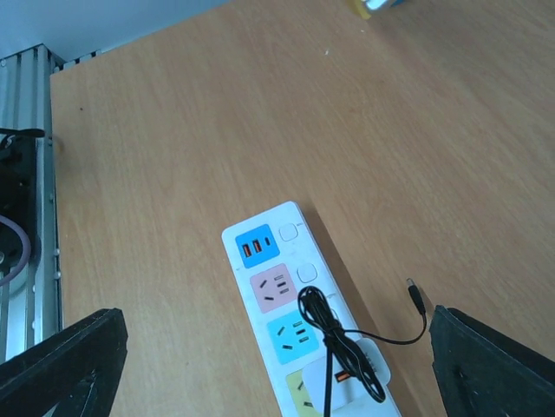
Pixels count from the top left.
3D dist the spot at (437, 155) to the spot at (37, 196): 18.5 in
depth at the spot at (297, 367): 10.1 in
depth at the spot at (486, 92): 15.0 in
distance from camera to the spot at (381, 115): 15.4 in
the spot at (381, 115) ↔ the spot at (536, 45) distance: 8.1 in
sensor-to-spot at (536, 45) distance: 15.7 in
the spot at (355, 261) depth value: 12.5 in
